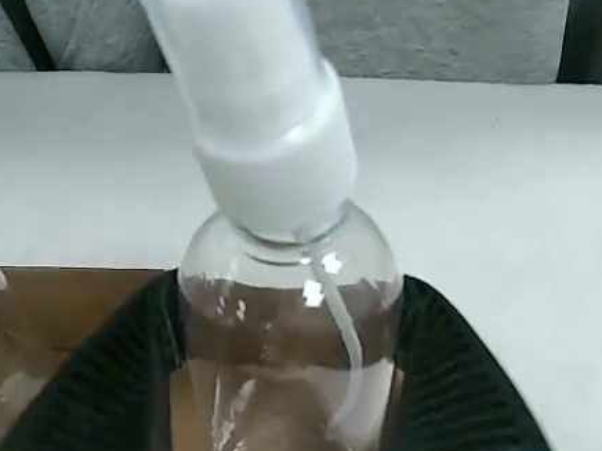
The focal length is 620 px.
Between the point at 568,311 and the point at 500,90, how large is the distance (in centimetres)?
14.0

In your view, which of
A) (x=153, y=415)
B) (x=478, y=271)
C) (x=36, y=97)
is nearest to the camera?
(x=153, y=415)

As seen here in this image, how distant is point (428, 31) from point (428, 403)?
0.883ft

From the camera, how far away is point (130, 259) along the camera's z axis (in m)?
0.271

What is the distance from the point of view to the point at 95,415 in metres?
0.090

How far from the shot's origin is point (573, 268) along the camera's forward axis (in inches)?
9.80

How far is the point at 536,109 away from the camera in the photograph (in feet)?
1.045

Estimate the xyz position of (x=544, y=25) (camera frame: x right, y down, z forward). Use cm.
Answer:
(12.2, -10.0, 31.1)

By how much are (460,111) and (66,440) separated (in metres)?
0.277

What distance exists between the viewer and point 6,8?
1.202 feet

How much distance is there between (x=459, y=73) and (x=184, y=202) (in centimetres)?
16.6

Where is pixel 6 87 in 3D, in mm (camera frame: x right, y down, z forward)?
(-176, -82, 368)

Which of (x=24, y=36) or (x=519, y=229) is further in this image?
(x=24, y=36)

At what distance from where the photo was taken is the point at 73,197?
30.2cm

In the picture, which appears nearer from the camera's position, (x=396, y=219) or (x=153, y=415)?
(x=153, y=415)

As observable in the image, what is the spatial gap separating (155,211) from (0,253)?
0.072 m

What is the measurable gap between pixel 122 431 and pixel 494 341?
0.557 feet

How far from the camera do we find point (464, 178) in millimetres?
287

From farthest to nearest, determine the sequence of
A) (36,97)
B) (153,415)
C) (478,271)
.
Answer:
(36,97), (478,271), (153,415)

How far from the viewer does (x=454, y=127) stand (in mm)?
312

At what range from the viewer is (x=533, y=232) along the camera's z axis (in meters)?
0.263

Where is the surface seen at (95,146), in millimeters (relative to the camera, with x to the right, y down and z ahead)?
(-109, -42, 327)

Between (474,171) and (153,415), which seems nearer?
(153,415)
